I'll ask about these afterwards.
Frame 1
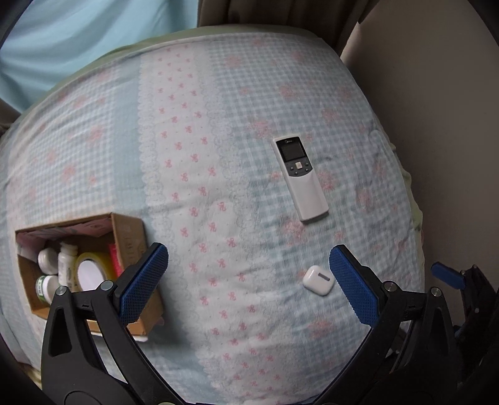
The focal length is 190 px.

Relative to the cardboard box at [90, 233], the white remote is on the right in the image.
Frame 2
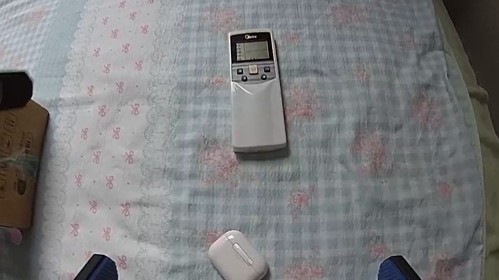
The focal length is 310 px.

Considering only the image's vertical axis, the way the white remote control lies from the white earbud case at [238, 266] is up.
